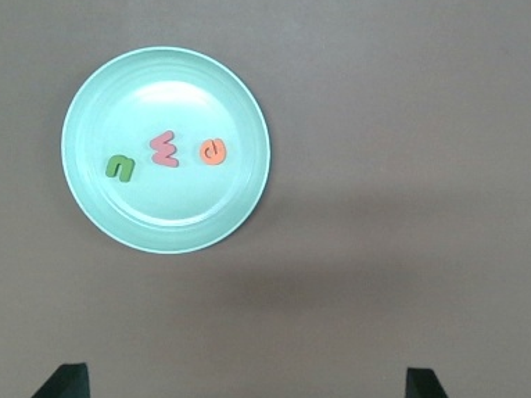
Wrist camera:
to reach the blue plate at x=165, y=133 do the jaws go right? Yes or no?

no

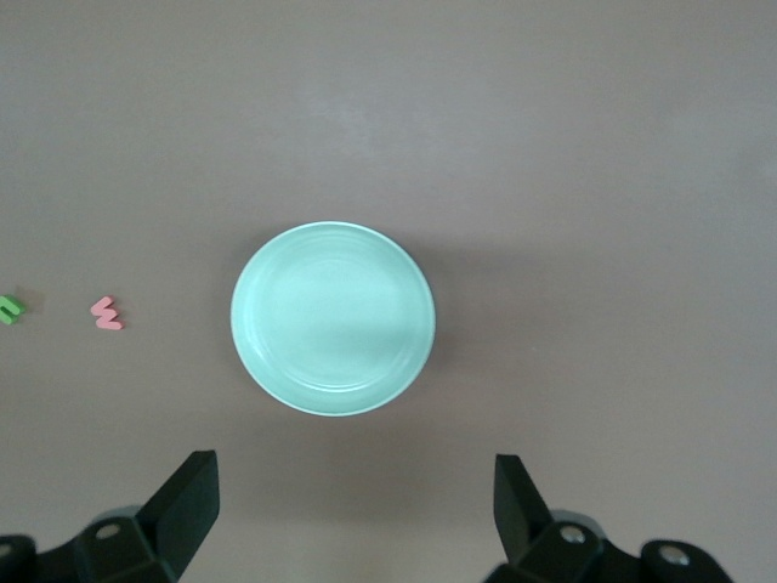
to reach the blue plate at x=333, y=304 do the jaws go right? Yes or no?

no

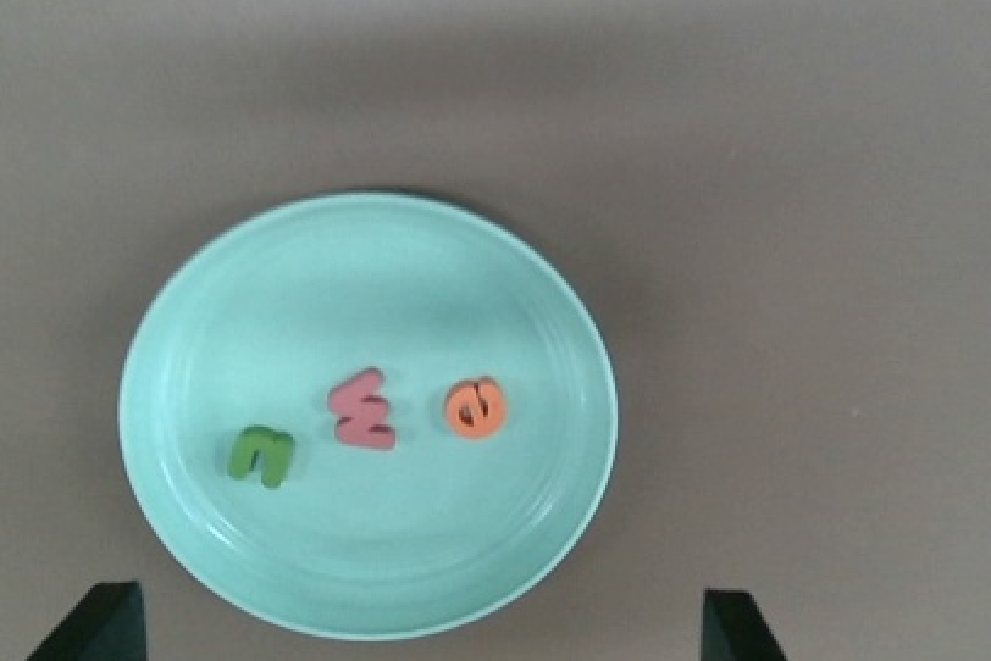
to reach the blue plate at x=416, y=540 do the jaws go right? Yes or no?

no

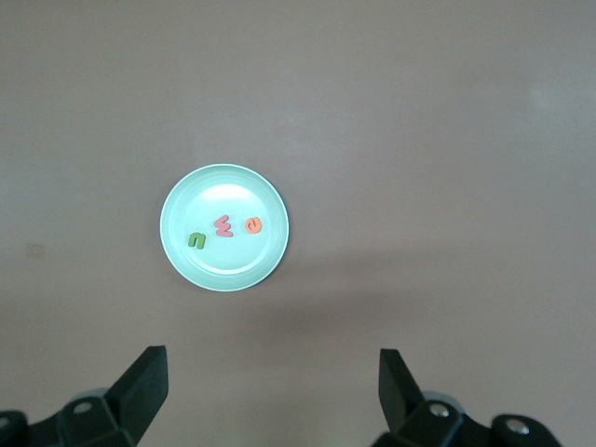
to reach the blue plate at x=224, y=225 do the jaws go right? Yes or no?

no

